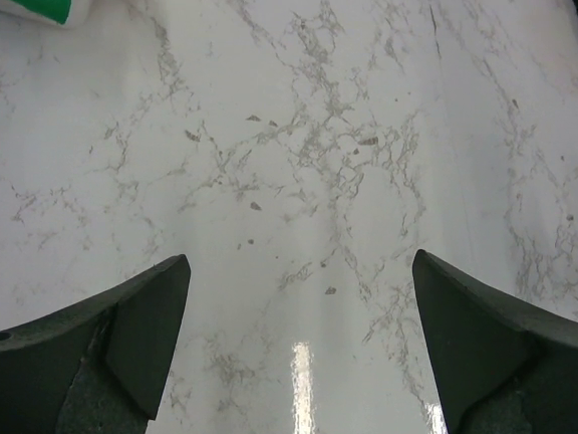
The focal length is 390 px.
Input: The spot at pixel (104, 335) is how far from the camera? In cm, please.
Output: 8.8
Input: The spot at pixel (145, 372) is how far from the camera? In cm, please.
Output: 11.0
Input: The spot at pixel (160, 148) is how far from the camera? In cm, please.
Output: 35.7
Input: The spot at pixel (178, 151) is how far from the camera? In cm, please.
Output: 36.1
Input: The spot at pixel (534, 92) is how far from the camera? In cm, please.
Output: 52.4
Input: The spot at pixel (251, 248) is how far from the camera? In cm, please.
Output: 35.4
